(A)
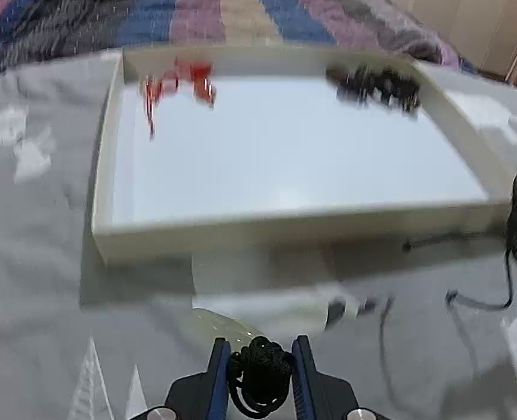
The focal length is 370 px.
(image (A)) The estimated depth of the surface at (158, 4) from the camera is 118.4 cm.
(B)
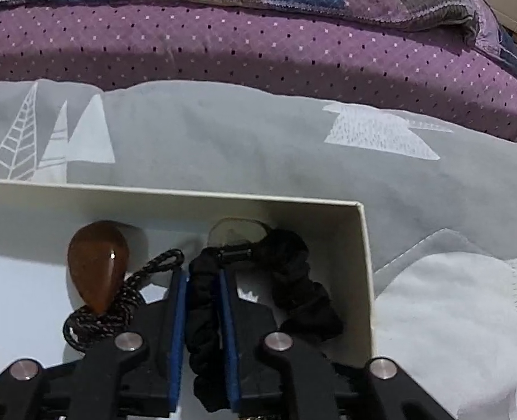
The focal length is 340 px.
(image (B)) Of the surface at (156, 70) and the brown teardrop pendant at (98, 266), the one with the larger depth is the surface at (156, 70).
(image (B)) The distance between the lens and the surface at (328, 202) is 11.8 cm.
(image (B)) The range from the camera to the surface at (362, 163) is 16.7 cm.
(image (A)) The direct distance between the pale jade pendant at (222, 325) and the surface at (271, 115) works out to 20.6 cm.
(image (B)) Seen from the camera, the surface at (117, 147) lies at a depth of 14.6 cm.
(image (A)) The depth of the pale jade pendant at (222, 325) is 18.3 cm.
